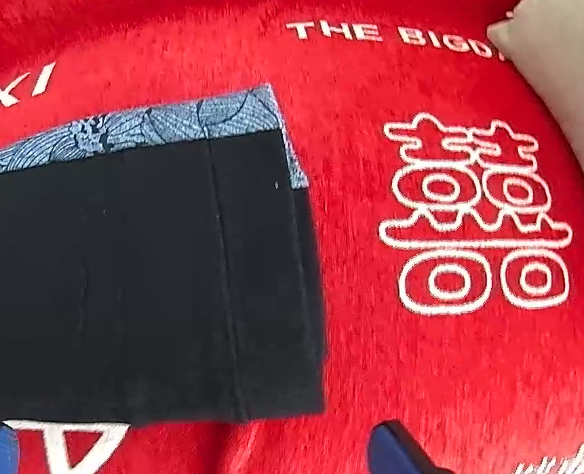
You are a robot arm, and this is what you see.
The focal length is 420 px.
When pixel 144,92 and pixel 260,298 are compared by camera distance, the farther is pixel 144,92.
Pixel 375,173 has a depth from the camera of 32.2cm.
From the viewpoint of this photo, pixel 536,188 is 33.4cm away.
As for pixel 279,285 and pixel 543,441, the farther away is pixel 543,441.
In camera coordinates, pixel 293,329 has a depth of 21.2cm.
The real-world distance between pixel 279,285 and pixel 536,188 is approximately 27.1cm.
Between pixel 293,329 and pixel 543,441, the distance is 24.7cm.
